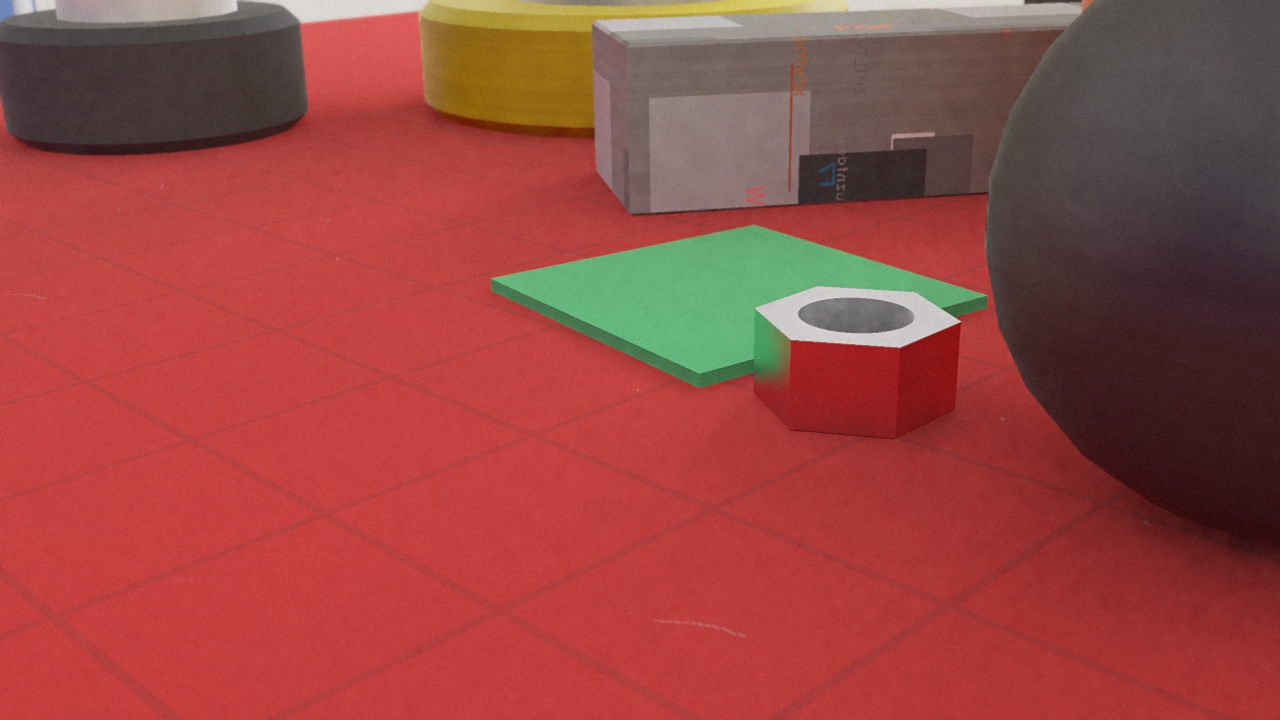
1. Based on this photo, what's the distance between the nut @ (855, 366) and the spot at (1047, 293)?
Somewhere around 4.6 centimetres.
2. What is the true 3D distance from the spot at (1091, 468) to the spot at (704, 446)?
Approximately 5.1 centimetres.
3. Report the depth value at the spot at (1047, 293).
Somewhere near 14.4 centimetres.
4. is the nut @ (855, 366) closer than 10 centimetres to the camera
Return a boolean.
false
